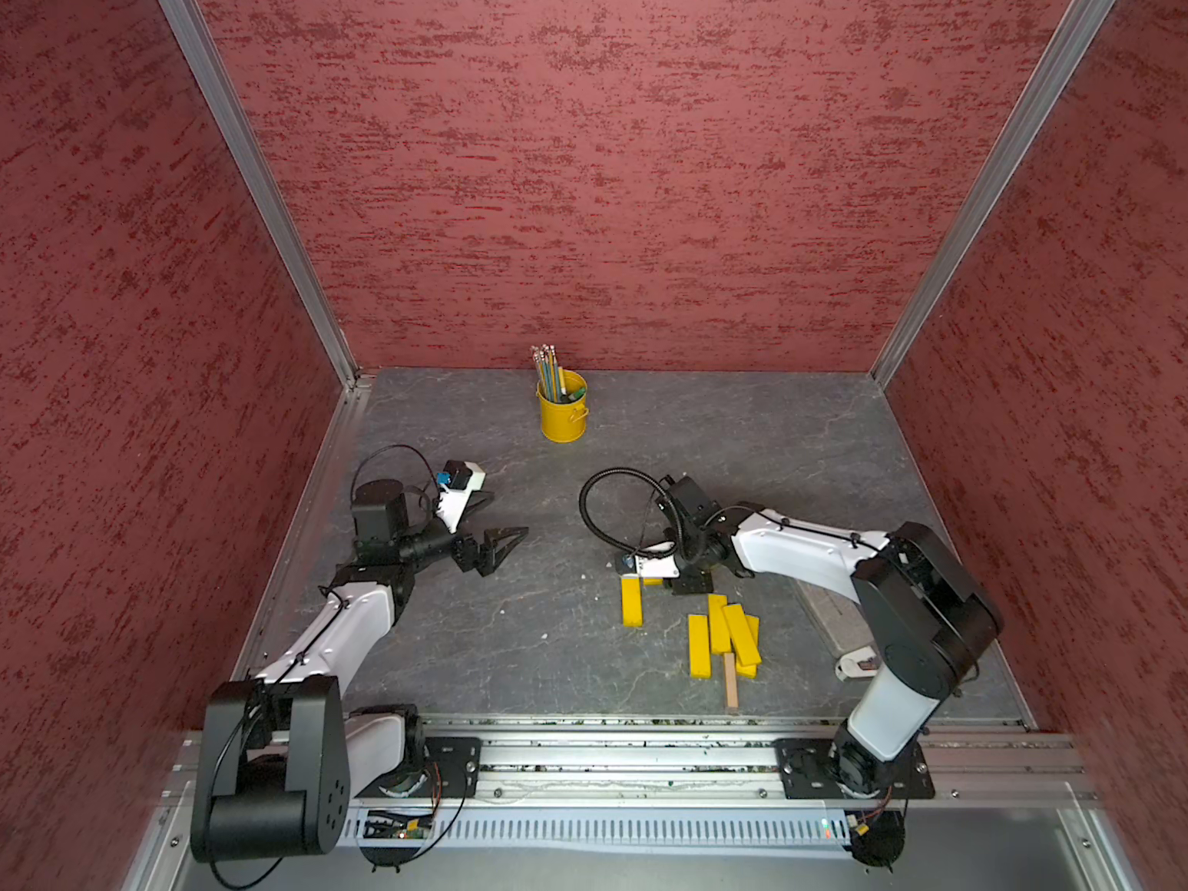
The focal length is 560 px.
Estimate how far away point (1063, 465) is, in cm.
79.4
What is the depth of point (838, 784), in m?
0.735
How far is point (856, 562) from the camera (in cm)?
51.5
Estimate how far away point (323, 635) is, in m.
0.515
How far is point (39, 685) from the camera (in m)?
0.569
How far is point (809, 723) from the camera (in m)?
0.825
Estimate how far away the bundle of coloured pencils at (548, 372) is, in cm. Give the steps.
Endpoints: (542, 343), (555, 402)
Real span ≈ 11.4 cm
Apparent span = √((555 - 542)² + (402 - 343)²) = 60 px
Distance = focal length × real span / apparent span = 560 × 11.4 / 60 = 106.4 cm
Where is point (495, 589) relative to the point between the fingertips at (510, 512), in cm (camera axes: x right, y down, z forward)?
-3.7, 14.1, 8.6
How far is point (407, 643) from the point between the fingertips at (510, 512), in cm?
26.9
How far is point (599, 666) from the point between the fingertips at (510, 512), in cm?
27.1
